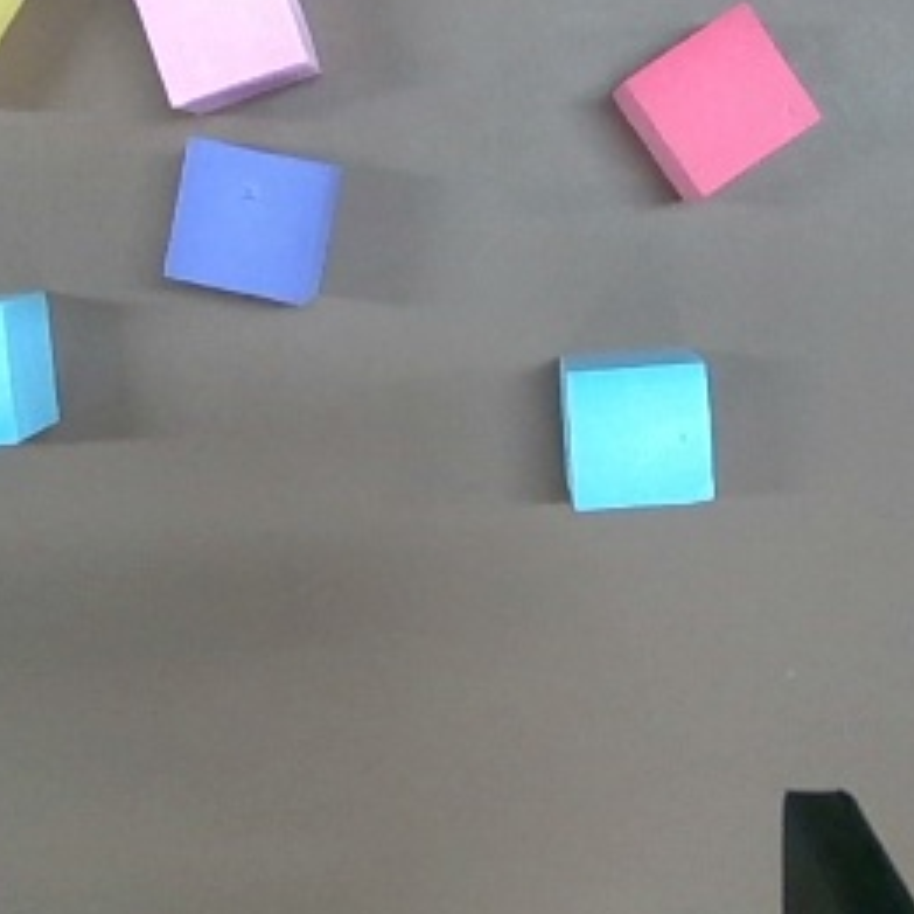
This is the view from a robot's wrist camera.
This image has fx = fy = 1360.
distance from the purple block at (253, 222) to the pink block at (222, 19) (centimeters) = 8
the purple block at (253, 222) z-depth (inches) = 22
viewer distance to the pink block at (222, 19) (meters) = 0.56
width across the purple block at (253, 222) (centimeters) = 7
